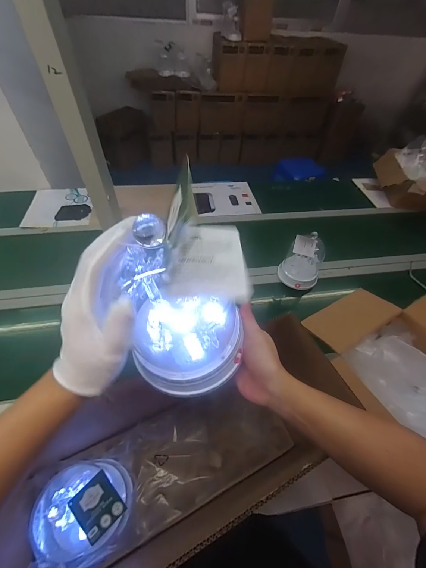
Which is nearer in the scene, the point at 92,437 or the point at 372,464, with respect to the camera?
the point at 372,464

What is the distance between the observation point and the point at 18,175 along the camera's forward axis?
1.570 m

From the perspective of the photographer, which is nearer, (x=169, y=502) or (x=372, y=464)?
(x=372, y=464)

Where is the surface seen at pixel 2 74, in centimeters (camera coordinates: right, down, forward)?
(-79.1, -78.5, 92.9)

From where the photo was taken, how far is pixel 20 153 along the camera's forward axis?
1530 mm

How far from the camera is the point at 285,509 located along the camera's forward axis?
1.875ft

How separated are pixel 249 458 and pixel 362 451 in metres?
0.387

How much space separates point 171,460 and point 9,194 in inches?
58.82

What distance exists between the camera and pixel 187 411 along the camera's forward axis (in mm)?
622

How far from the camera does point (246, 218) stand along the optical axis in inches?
48.73

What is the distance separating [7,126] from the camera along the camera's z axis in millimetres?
1421

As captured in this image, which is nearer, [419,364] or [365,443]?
[365,443]

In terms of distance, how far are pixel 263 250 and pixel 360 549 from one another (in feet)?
3.718

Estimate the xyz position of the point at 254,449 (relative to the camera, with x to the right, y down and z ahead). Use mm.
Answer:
(99, 400, 597)

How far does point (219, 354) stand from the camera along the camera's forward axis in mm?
293

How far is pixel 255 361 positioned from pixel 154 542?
1.566ft

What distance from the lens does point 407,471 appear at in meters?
0.270

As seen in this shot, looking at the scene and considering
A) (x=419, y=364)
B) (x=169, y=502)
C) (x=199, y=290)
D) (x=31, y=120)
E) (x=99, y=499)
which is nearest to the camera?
(x=199, y=290)

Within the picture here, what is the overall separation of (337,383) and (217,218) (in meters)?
0.958

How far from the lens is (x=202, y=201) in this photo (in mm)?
1256

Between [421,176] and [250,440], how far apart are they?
1551mm

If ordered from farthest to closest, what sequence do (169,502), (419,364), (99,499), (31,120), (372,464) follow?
1. (31,120)
2. (419,364)
3. (169,502)
4. (99,499)
5. (372,464)

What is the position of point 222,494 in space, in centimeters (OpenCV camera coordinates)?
(2.0, 46.1, 54.3)
